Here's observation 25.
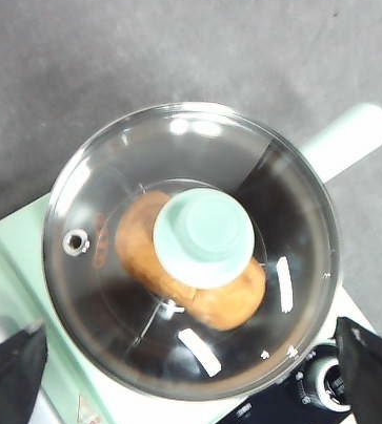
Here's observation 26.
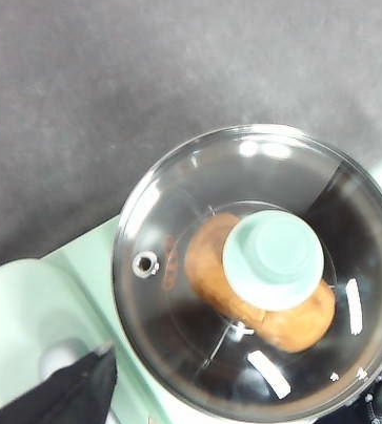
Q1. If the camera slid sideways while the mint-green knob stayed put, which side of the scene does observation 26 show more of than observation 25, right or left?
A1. left

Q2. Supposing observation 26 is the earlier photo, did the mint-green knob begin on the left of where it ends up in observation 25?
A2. no

